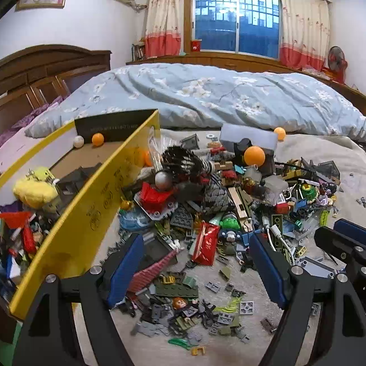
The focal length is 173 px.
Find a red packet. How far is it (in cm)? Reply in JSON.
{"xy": [206, 246], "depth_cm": 20.5}
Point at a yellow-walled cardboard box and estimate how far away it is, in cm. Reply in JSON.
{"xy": [85, 213], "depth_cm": 17.0}
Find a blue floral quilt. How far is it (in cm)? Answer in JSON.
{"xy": [220, 93], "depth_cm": 56.5}
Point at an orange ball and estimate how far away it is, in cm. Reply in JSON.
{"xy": [254, 156], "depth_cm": 29.1}
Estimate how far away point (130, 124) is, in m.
0.445
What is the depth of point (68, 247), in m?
0.140
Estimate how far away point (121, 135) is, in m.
0.465
